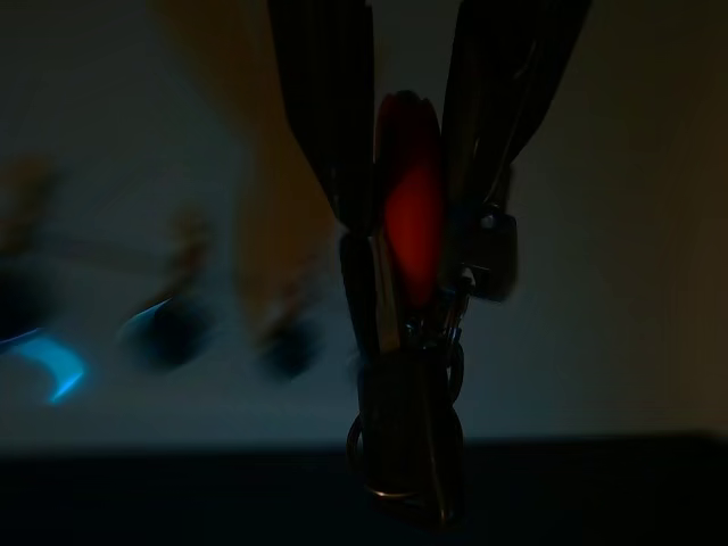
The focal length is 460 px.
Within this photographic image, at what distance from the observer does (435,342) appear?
0.089 metres

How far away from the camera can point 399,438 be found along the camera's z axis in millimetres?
82

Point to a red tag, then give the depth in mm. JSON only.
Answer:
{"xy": [412, 228], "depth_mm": 82}

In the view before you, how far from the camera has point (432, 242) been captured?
0.083 m

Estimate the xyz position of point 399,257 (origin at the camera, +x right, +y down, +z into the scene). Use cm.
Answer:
(0.6, -0.2, 8.4)

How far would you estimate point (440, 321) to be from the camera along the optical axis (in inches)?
3.49

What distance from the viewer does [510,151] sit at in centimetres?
7.4

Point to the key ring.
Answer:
[400, 437]

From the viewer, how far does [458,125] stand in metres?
0.075

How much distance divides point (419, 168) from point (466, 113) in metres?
0.013

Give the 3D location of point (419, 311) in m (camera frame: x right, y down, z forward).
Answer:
(0.010, 0.008, 0.087)

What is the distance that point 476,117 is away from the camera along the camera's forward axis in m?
0.072

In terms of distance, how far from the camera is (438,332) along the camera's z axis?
0.292ft
